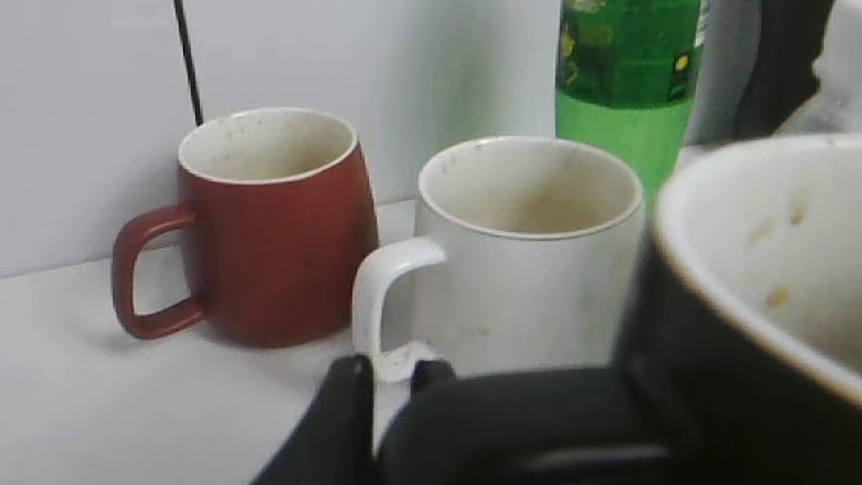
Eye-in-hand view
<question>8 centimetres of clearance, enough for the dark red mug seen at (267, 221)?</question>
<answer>no</answer>
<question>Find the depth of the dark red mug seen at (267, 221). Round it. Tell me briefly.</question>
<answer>It's about 30 centimetres away.</answer>
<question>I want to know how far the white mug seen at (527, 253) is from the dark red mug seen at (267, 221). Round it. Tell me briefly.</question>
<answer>I'd say 11 centimetres.</answer>
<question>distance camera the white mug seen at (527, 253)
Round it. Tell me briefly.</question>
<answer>The camera is 25 centimetres from the white mug seen at (527, 253).</answer>
